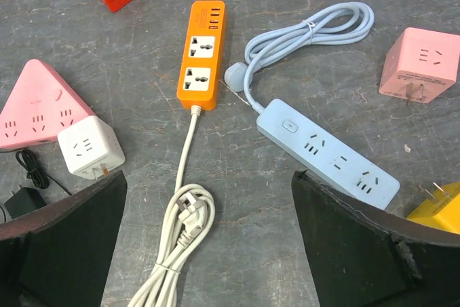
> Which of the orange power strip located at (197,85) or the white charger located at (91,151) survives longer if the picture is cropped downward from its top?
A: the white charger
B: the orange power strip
A: the white charger
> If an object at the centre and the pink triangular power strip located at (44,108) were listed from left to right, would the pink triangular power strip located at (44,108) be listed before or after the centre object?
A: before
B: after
A: before
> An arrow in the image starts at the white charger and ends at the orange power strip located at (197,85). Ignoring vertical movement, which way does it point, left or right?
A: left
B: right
B: right
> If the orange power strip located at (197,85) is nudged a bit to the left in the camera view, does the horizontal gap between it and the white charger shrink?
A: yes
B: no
A: yes
